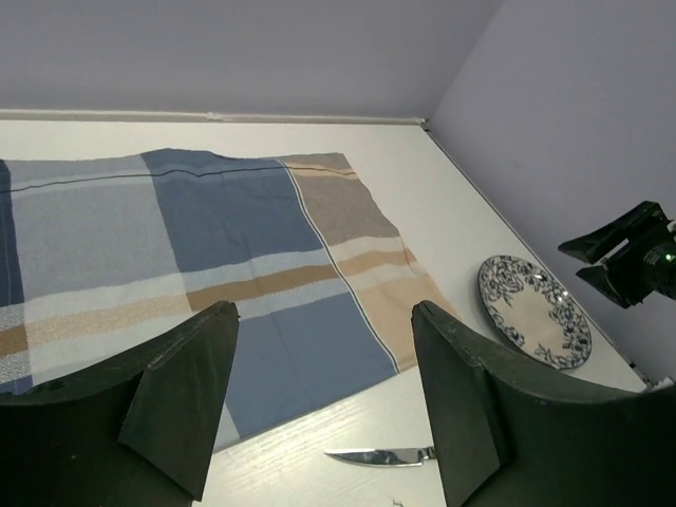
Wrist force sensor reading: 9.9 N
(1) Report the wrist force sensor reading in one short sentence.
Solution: The wrist force sensor reads 9.9 N.
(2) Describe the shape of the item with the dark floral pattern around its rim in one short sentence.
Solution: It is round.
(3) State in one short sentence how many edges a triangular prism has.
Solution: A triangular prism has nine edges.
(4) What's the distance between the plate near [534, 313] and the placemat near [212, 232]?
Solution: Somewhere around 526 millimetres.
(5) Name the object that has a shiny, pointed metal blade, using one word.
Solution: Knife
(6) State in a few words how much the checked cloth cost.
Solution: Can't tell from the photo.
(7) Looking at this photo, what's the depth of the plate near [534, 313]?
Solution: About 685 millimetres.
